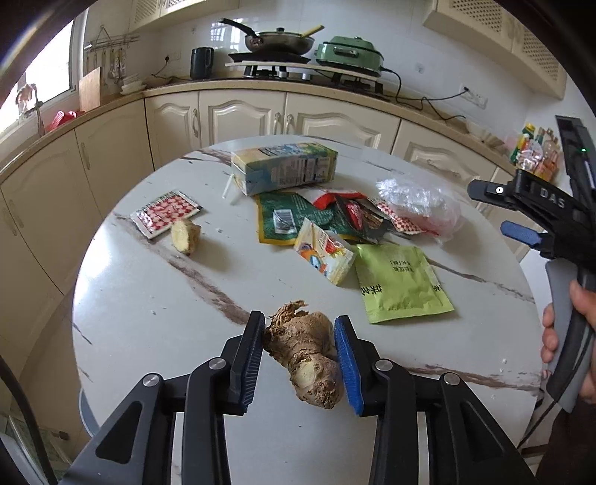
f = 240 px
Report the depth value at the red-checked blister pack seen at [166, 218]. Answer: about 23.4 centimeters
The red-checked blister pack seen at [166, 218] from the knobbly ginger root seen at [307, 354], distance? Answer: about 22.3 centimeters
